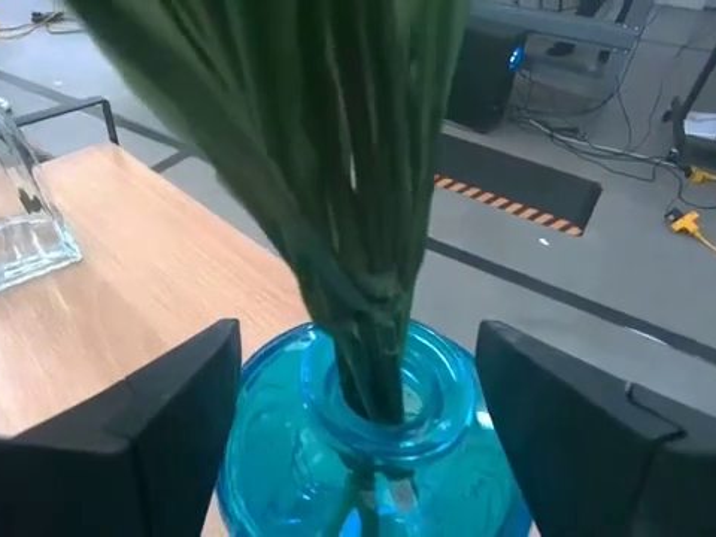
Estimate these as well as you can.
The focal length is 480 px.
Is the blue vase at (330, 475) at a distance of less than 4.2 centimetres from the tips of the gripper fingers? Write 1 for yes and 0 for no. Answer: 1
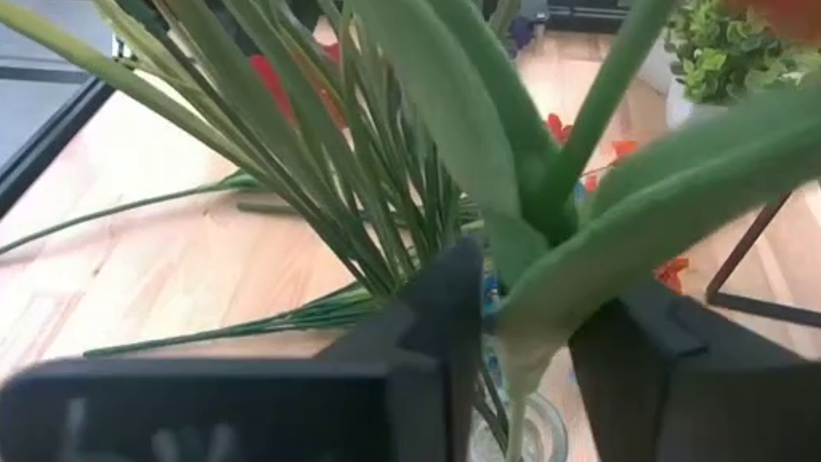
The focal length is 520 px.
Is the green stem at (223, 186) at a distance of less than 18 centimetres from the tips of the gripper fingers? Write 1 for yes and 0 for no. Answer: 0
